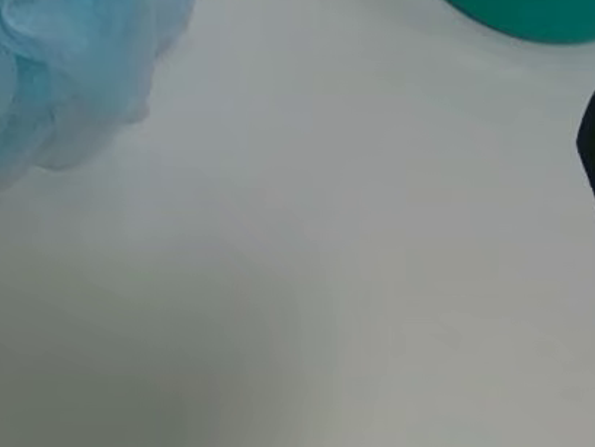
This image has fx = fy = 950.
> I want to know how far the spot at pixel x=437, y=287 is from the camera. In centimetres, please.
32.2 cm
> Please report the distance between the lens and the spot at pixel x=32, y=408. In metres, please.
0.284 m
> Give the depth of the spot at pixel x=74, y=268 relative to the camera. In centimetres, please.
30.3 cm
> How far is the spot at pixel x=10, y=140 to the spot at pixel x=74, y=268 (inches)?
1.9 in
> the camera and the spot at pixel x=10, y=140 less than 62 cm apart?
Yes
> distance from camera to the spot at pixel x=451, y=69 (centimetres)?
35.6 cm
